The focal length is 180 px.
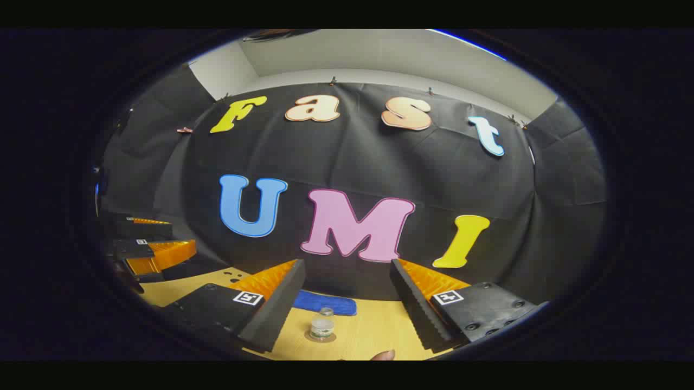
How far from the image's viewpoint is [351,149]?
0.64 metres

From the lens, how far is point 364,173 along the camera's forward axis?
0.64 m

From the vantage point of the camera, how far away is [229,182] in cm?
66.5

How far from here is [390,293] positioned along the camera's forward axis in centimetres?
66.8

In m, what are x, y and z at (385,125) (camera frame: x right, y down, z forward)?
(0.171, -0.393, 0.629)

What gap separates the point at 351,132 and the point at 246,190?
1.707 ft

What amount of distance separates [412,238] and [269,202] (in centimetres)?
58.2

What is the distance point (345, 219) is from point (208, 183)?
64.0 centimetres

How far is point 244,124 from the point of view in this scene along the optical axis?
68.7 cm

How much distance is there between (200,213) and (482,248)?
50.61 inches

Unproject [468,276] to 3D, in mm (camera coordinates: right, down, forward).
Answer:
(580, 337, 620)

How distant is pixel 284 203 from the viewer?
0.68m

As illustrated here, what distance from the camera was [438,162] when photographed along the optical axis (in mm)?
609

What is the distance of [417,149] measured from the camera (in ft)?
2.02
